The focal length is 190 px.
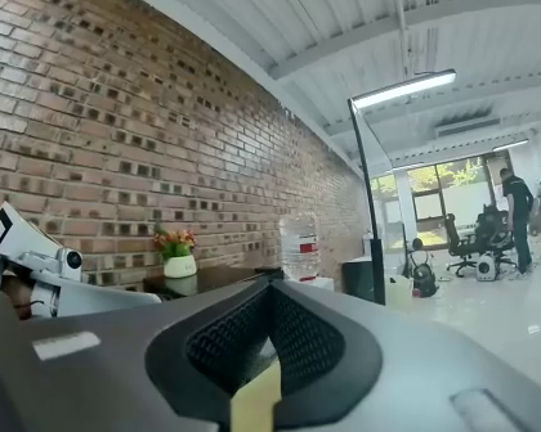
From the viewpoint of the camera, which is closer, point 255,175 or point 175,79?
point 175,79

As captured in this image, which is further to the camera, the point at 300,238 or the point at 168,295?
the point at 300,238

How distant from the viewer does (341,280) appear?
2.641 meters

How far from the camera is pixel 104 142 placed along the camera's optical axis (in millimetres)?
580

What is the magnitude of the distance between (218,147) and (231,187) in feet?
0.817

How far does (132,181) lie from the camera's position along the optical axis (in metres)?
0.679

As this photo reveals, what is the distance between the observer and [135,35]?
0.598 metres

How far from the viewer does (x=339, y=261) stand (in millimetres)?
2630

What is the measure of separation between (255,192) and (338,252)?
1.810 m

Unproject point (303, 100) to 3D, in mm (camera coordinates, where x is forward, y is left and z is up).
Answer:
(2380, -458, 1593)

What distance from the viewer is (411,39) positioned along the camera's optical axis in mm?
1202

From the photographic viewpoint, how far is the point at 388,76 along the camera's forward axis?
184.7 centimetres

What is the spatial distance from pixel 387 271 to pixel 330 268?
1767mm

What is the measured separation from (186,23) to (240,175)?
1.094 m

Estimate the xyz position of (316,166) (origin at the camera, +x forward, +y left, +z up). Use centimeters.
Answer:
(232.7, -57.3, 61.2)

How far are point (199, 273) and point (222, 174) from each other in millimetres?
562

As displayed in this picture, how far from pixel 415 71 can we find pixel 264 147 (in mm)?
2234

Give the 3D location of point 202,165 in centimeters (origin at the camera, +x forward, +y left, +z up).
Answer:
(97.8, 36.1, 26.3)

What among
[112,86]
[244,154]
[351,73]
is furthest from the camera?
[351,73]

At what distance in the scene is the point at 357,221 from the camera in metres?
3.979

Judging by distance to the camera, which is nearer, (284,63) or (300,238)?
(300,238)

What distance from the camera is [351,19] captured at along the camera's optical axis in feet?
3.700

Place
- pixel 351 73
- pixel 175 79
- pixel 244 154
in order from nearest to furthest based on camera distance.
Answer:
pixel 175 79 < pixel 244 154 < pixel 351 73
